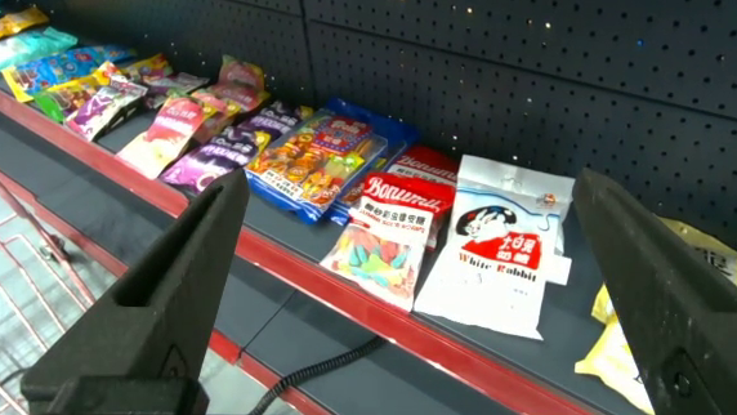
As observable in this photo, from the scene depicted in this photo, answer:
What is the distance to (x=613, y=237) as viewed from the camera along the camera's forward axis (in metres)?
0.10

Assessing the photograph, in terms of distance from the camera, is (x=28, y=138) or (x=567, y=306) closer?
(x=567, y=306)

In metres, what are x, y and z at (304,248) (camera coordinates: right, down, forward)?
(-0.081, 0.053, 0.552)

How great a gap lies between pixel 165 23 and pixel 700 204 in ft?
3.29

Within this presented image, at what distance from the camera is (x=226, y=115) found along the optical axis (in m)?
0.75

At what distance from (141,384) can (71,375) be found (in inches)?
0.44

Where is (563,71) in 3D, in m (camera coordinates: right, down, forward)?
(0.241, -0.167, 0.514)

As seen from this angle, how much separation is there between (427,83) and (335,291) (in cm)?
33.6

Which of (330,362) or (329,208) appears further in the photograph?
(330,362)

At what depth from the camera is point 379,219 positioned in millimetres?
539

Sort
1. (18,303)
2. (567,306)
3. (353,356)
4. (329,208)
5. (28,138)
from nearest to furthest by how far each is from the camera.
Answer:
(567,306) < (329,208) < (353,356) < (18,303) < (28,138)

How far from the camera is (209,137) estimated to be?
735 millimetres

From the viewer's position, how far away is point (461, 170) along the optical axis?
0.56 meters

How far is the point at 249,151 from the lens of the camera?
689mm

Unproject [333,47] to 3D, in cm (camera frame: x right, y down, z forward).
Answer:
(-5.7, -26.1, 68.9)

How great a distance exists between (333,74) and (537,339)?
0.52 metres

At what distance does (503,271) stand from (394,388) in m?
0.47

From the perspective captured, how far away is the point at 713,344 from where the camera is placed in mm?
71

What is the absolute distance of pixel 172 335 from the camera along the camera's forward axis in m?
0.08

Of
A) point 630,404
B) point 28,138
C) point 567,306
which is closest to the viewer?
point 630,404

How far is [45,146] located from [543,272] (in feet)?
5.26

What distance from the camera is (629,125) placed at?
51.5 centimetres

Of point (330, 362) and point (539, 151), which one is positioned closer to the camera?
point (539, 151)
